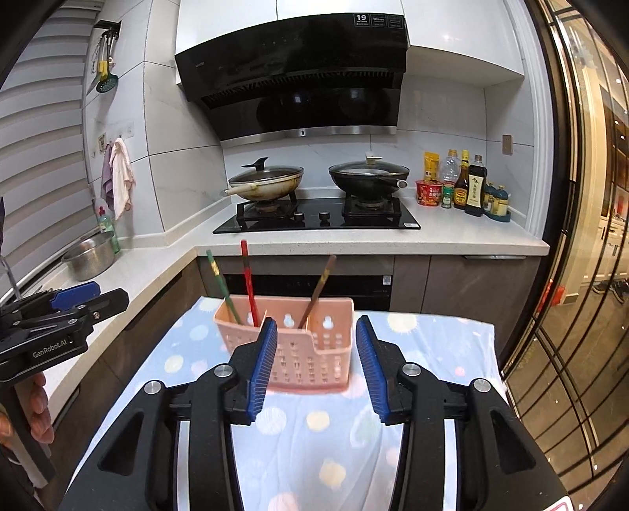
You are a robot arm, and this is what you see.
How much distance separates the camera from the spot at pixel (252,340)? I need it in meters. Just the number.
0.306
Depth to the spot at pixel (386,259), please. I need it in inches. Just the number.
29.0
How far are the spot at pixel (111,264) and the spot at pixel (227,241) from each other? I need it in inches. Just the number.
20.4
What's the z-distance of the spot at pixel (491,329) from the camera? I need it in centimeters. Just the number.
42.1
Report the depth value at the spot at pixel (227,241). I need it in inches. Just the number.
31.5
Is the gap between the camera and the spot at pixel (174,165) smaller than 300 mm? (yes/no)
No.
